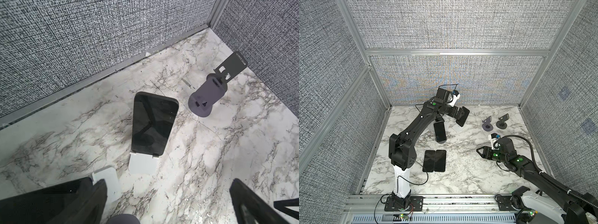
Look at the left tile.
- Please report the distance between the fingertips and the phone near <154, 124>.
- around 13.7 centimetres
